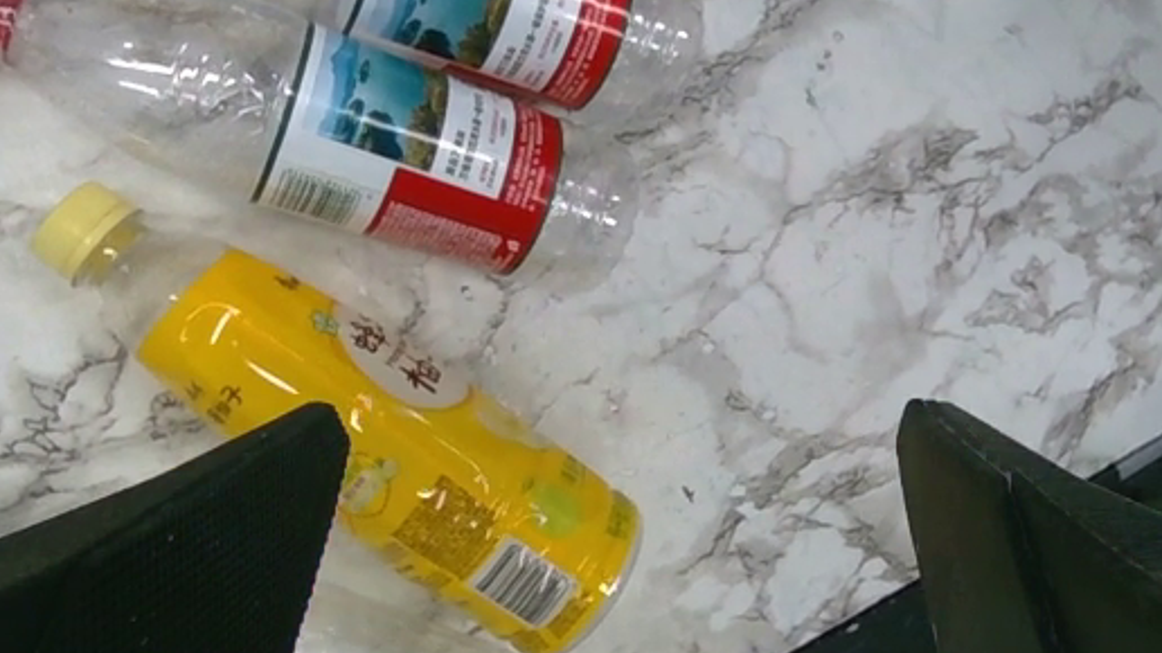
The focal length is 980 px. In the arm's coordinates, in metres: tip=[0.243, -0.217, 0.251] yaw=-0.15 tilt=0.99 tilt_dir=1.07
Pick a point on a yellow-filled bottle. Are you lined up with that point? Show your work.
Yellow-filled bottle: at (494, 521)
Where the gripper would land if lowered vertically: (370, 371)
Offset right in the image ≈ 0.038 m
Offset up in the image ≈ -0.050 m
Image right, in the arm's axes = (cos(yaw), sin(yaw)) = (cos(-0.15), sin(-0.15)) = (0.989, -0.149)
Image up, in the arm's axes = (-sin(yaw), cos(yaw)) = (0.149, 0.989)
Move = offset right × image right + offset up × image up = 0.038 × (0.989, -0.149) + (-0.050) × (0.149, 0.989) = (0.030, -0.055) m
New position = tip + move = (0.243, -0.217) + (0.030, -0.055) = (0.273, -0.272) m
Length of the move = √(0.030² + (-0.055)²) = 0.063 m
Lined up (within 0.02 m)? 0.063 ≥ 0.02, so no
